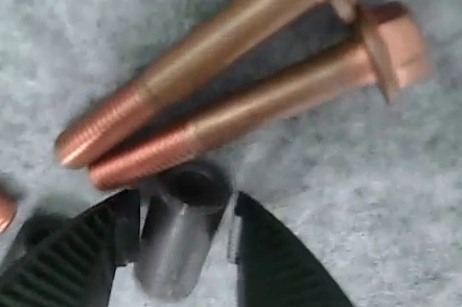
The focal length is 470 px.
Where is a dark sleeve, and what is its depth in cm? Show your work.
Pixel: (177, 235)
Edges: (164, 301), (199, 161)
Span in the image = √((199 - 164)² + (301 - 161)²) = 144 px
Real span ≈ 3.7 cm
Distance from the camera = focal length · real span / span in the image = 470 · 3.7 / 144 = 12.1 cm
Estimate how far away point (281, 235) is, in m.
0.106
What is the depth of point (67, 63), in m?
0.101
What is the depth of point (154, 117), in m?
0.108
